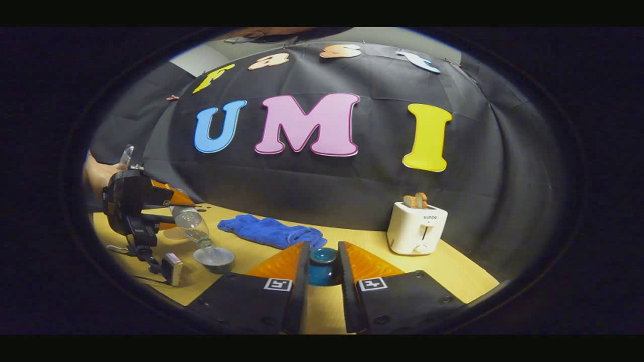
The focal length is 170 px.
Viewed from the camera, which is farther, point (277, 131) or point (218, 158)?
point (218, 158)

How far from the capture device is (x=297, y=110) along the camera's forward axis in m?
0.544

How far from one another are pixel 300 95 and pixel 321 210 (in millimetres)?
528

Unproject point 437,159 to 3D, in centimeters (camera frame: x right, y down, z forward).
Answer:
(40.5, -10.5, 45.6)

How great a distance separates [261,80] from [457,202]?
1062 mm

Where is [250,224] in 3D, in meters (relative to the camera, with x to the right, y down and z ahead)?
(-0.254, 0.155, 0.503)

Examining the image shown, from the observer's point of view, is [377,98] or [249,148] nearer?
[377,98]

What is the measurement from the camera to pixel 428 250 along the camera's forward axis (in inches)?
13.28

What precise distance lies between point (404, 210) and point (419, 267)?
0.172 meters

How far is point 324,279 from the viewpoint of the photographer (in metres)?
0.107

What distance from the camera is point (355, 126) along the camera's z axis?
51.4 cm

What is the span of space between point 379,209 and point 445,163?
320mm

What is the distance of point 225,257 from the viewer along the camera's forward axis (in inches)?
9.01

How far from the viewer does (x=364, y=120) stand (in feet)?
1.667

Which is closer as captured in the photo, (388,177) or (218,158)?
(388,177)

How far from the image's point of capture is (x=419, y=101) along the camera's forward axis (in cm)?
45.5

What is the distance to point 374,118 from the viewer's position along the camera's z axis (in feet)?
1.644
